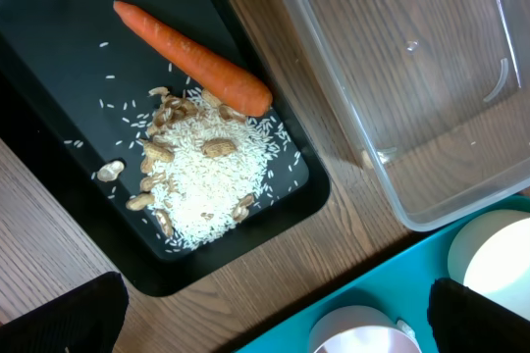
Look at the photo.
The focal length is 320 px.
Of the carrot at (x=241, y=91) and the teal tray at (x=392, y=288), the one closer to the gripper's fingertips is the carrot.
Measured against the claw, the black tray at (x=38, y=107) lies left.
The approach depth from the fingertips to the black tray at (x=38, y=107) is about 182mm.
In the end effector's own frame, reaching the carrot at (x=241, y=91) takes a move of 27mm left, 25mm up and 171mm forward.
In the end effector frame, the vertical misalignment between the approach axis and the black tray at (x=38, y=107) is 11mm up.
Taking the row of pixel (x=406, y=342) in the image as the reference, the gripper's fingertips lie above it.
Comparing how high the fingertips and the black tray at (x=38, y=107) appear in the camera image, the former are lower.
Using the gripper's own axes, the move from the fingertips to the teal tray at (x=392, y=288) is 121mm right, 182mm down and 180mm forward.
